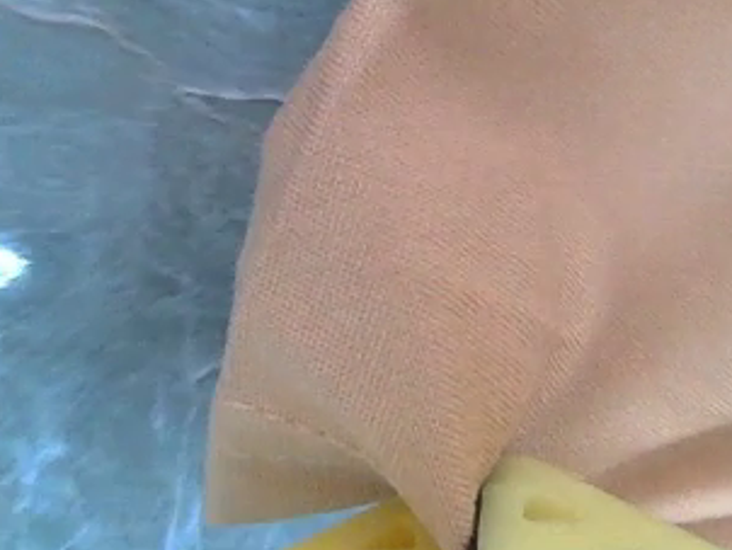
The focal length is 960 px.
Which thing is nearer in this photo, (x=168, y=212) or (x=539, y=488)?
(x=539, y=488)

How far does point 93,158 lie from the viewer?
0.11 m

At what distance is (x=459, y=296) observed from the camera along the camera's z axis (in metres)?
0.10

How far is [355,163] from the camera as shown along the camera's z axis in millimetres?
97

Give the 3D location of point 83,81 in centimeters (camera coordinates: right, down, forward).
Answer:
(-3.0, -2.1, 10.4)

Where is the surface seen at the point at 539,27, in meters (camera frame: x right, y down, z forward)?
(0.019, -0.027, 0.100)

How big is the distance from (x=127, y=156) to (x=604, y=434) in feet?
0.21

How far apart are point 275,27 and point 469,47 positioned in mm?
21

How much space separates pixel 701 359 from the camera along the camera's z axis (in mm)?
113

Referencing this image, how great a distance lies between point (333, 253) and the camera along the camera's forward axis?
0.09 metres

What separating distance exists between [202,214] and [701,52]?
5.9cm

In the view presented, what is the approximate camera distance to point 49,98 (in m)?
0.10

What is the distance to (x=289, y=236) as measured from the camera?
3.75 inches

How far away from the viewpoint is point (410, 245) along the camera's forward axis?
97 millimetres

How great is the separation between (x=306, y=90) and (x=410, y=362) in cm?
3.1

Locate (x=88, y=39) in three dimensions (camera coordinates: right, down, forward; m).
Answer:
(-0.030, -0.025, 0.103)

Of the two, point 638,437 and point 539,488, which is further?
point 638,437

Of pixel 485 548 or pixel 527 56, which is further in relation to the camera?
pixel 527 56

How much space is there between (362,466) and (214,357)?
1.17 inches

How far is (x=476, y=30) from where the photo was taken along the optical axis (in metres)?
0.10
